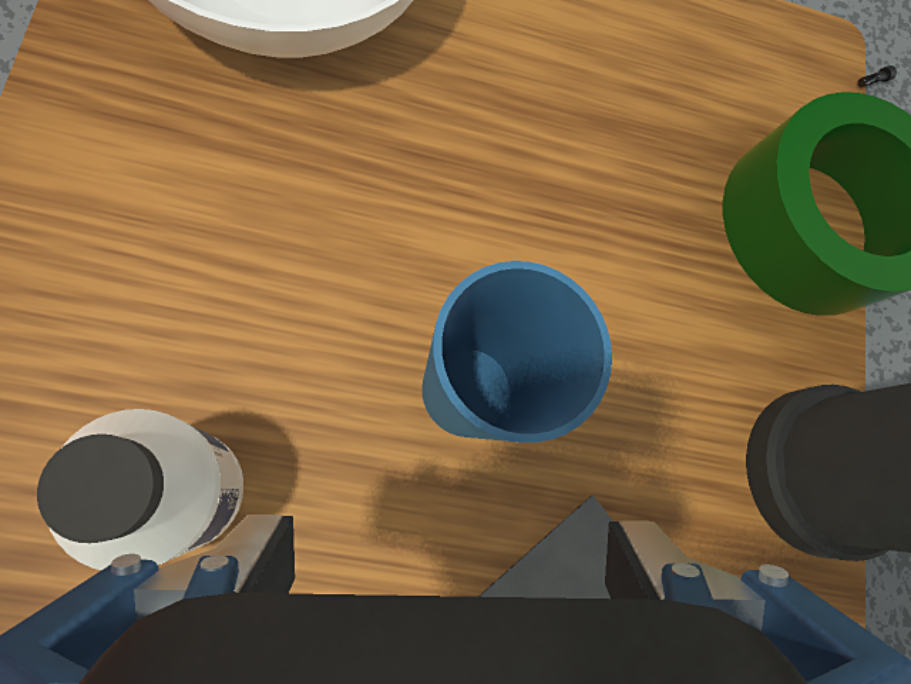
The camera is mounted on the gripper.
Operator: How far across, left or right, is the cup at pixel (x=517, y=355) from the jaws (m)? Roughly is fine.
Robot: right 0.03 metres
Operator: How far left/right must the TCP travel to sit in line with the bottle at pixel (x=138, y=489) (m)? Roughly is fine.
Robot: left 0.09 metres
Operator: Find the left/right offset of the roll of tape at pixel (x=792, y=223) relative to the tips of the gripper. Use m. Roughly is fine.
Robot: right 0.17 metres
Operator: What is the up/down distance the TCP must travel in the tool frame to align with the bolt at pixel (x=878, y=76) (m)? Roughly is fine.
Robot: up 0.16 metres
Operator: Give the distance from the end effector fingertips to the spot at pixel (x=510, y=57). Use m. Roughly is fine.
Robot: 0.32 metres
